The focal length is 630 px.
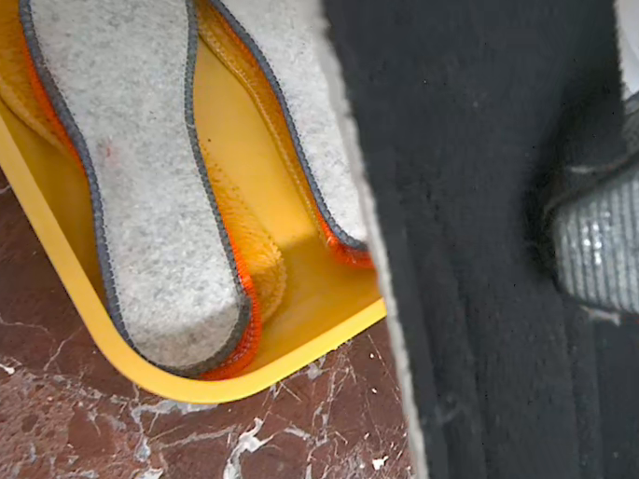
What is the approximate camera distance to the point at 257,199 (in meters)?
0.37

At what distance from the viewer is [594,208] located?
0.09 metres

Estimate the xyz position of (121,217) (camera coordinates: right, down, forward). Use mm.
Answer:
(-88, -11, 318)

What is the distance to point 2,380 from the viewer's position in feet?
1.04

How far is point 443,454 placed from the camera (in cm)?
8.8

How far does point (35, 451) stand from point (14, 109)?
15.1 cm

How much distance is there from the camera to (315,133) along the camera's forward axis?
365 millimetres

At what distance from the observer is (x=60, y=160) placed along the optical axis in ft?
1.12

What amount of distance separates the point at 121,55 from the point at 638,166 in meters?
0.30

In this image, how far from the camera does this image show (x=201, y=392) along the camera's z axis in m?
0.27

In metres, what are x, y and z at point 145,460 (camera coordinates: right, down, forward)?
(-0.076, 0.096, 0.324)

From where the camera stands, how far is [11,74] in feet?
1.12

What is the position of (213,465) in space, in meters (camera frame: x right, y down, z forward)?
(-0.047, 0.102, 0.332)

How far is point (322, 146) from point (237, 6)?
0.09 metres

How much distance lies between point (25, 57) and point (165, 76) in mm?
65

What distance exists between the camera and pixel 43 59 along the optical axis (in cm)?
33.1
